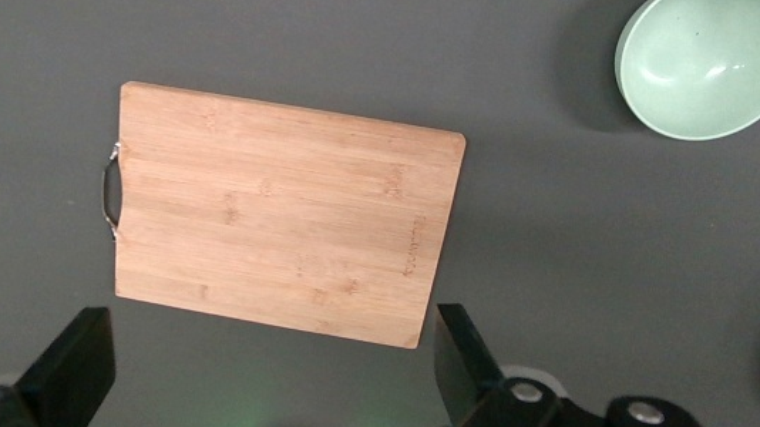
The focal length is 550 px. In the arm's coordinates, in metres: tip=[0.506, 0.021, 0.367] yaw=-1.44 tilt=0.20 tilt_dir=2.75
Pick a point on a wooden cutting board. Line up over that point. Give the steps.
Wooden cutting board: pixel (279, 215)
Spot straight below the gripper: (339, 95)
Error right in the picture ≈ -0.059 m
Error up in the picture ≈ -0.121 m
Picture right, in the arm's axes = (cos(yaw), sin(yaw)) = (cos(-1.44), sin(-1.44)) = (0.130, -0.991)
Picture up, in the arm's axes = (-sin(yaw), cos(yaw)) = (0.991, 0.130)
Move = error right × picture right + error up × picture up = -0.059 × (0.130, -0.991) + (-0.121) × (0.991, 0.130) = (-0.128, 0.043) m
Goal = tip + move = (0.506, 0.021) + (-0.128, 0.043) = (0.378, 0.064) m
Distance to move = √((-0.128)² + 0.043²) = 0.135 m
Lined up before moving (within 0.02 m)? 0.135 ≥ 0.02, so no
